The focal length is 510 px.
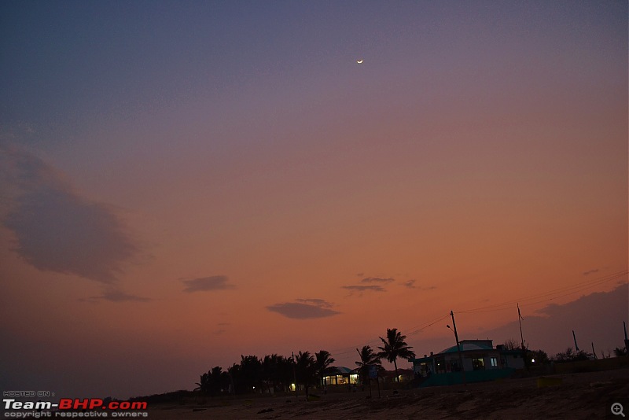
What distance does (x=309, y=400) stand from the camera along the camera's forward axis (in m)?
63.2

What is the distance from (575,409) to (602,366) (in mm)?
29800

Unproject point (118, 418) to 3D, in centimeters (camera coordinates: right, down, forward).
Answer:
(-1930, 2046, 5006)

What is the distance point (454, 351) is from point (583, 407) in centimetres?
5383

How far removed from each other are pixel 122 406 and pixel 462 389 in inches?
1611

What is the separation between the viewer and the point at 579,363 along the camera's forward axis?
5125cm

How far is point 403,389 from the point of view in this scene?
6706cm

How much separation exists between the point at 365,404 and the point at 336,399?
13.6 meters

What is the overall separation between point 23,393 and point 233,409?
80.9 ft

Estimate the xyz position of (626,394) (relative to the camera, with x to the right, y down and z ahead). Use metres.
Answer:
(13.44, 7.95, 21.94)

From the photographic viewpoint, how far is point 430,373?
74.9m

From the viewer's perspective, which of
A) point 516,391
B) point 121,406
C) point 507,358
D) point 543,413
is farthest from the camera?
point 507,358

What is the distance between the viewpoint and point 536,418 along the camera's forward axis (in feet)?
77.7

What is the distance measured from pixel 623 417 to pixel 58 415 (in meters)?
42.8

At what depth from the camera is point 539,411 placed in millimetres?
24672

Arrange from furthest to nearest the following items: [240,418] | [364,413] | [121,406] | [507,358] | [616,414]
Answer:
1. [507,358]
2. [121,406]
3. [240,418]
4. [364,413]
5. [616,414]

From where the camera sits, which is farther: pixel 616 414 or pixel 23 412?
pixel 23 412

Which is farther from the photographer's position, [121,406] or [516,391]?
[121,406]

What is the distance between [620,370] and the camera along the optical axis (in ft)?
137

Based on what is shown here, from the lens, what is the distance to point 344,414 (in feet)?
130

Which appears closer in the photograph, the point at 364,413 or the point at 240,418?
the point at 364,413

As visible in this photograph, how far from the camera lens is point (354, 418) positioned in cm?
3628

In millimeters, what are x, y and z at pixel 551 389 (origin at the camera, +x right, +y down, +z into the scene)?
(13059, 9897, 28031)
